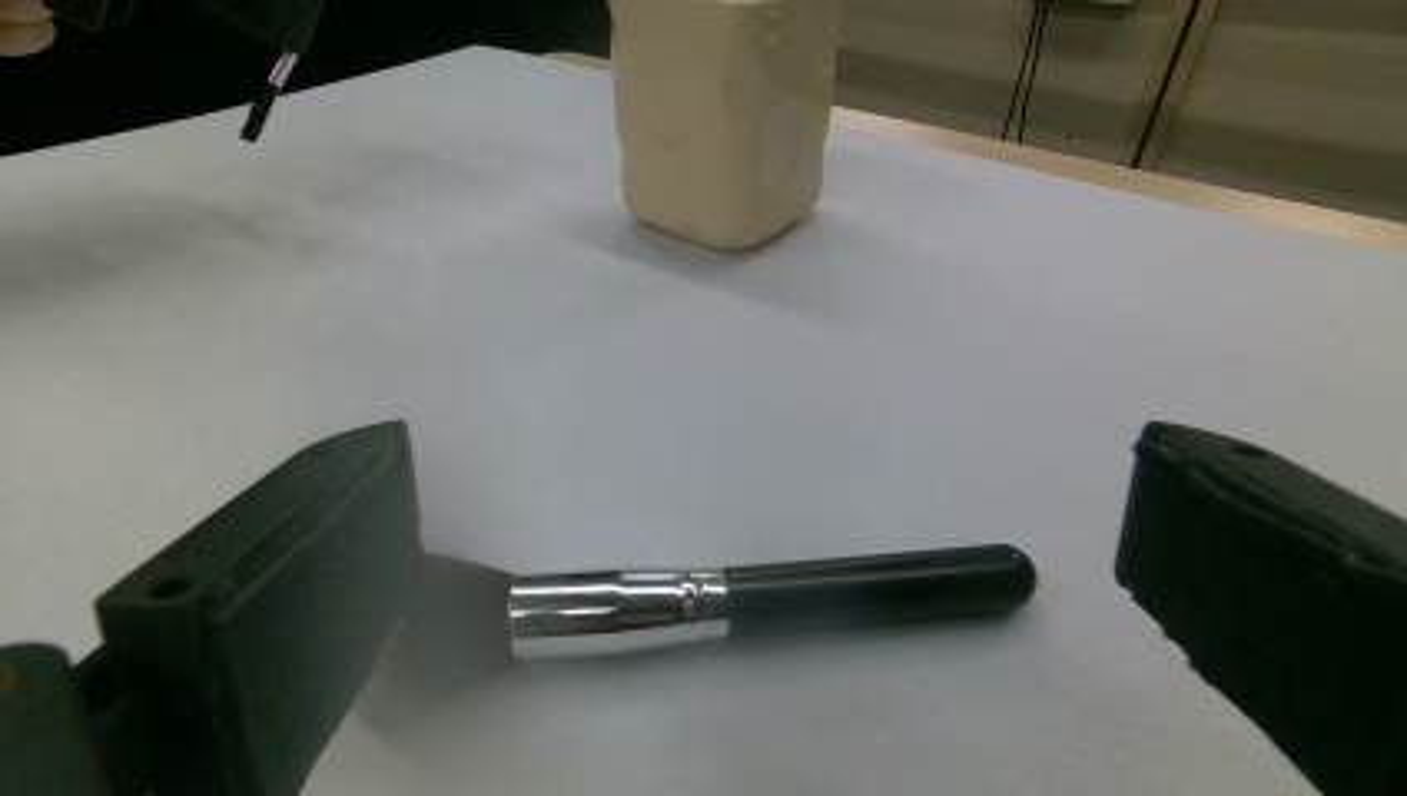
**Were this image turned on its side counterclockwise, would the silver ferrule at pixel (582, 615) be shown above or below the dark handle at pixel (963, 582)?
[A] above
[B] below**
B

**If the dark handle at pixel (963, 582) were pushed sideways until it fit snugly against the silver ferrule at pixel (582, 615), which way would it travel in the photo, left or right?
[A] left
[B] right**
A

